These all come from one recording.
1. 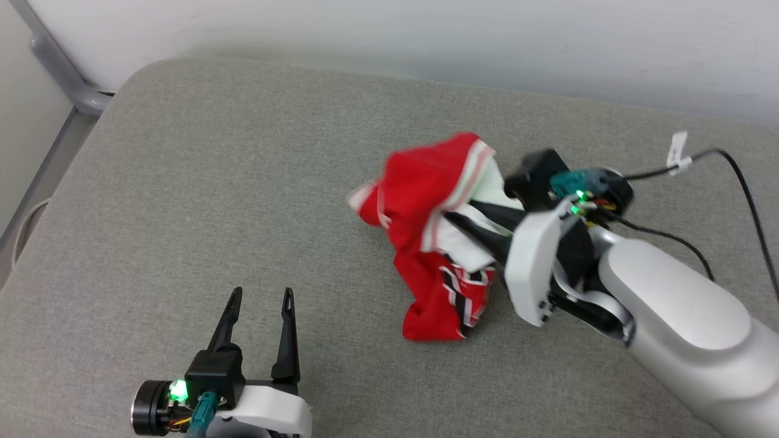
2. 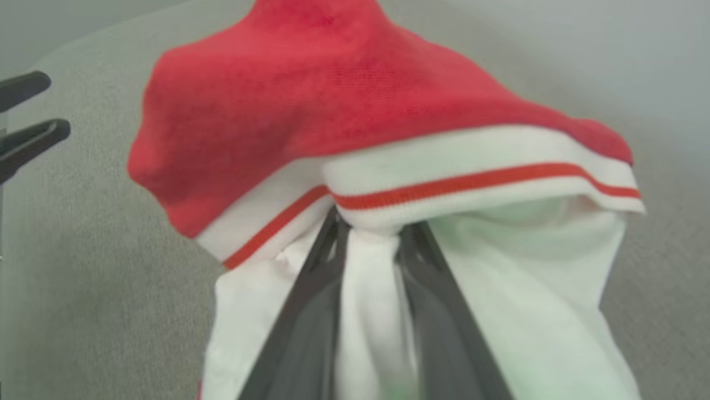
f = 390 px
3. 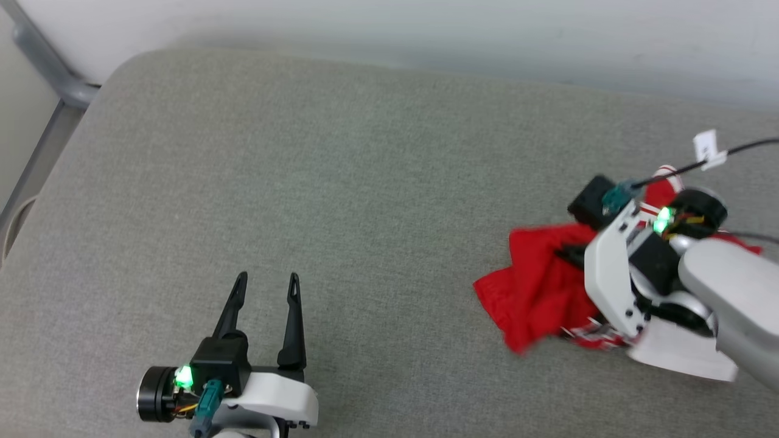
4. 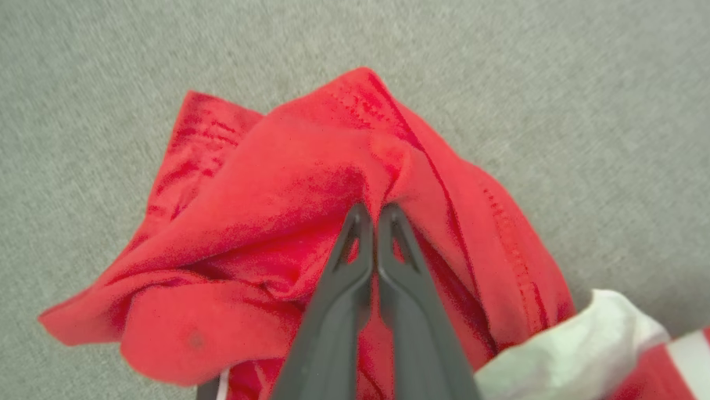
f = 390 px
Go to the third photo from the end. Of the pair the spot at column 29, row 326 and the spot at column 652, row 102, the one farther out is the spot at column 652, row 102.
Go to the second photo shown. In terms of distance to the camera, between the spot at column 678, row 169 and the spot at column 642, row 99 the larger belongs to the spot at column 642, row 99.
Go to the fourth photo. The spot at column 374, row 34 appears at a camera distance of 0.164 m.
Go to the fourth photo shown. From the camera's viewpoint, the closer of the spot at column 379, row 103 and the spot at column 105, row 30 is the spot at column 379, row 103.
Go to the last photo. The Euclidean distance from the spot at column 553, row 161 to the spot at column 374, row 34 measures 0.096 m.
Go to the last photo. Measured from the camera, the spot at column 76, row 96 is 0.157 m away.
